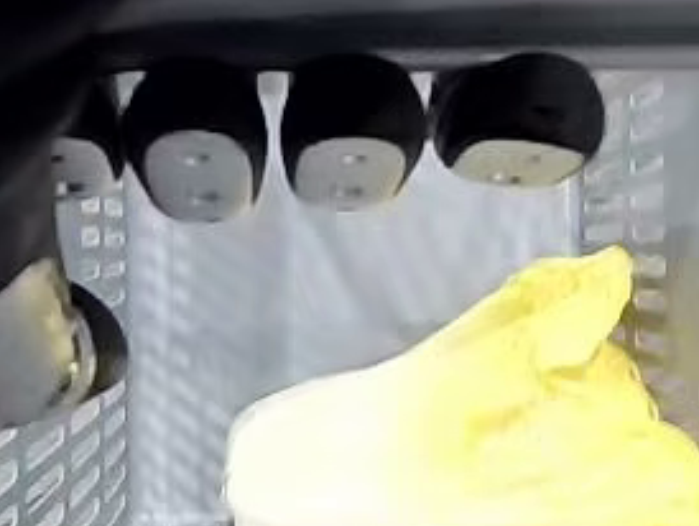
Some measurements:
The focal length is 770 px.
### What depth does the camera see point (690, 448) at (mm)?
301 millimetres

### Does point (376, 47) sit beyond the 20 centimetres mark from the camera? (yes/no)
no

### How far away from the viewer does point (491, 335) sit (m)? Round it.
0.32 metres

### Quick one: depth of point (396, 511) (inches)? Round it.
12 inches

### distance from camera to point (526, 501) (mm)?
308 millimetres

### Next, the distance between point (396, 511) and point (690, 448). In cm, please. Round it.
10 centimetres

